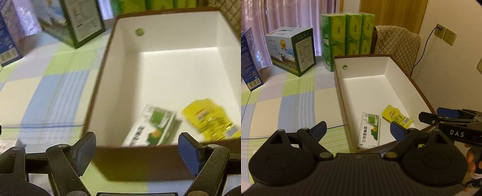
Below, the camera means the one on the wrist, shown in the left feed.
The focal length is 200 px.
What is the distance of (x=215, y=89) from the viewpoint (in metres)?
0.399

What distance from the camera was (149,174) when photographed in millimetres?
281

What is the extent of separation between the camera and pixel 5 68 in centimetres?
64.3

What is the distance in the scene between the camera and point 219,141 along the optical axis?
0.656 feet

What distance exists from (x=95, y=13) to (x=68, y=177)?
1.983ft

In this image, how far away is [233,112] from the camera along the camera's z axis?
350 mm

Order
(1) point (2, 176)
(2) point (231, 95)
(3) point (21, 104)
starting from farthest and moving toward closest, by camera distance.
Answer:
(3) point (21, 104)
(2) point (231, 95)
(1) point (2, 176)

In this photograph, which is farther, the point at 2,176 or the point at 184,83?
the point at 184,83

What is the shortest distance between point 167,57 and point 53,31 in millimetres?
419

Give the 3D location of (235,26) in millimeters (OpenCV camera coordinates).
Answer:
(396, -247, 605)

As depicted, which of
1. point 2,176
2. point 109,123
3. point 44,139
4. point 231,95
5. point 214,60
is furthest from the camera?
point 214,60

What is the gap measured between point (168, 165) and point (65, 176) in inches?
7.98

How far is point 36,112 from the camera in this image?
467mm

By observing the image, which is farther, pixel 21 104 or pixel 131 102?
pixel 21 104

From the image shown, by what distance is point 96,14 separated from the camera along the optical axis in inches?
23.69

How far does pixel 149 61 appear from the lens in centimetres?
50.3

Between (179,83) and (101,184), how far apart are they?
0.854ft

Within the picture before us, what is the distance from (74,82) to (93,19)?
22.4cm

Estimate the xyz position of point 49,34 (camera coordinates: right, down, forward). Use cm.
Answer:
(-27.7, -23.7, 73.6)

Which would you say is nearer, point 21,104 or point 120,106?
point 120,106

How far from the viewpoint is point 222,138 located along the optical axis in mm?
309

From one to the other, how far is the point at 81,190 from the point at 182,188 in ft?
0.876

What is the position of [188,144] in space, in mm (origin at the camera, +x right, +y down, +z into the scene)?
(36, 26, 105)
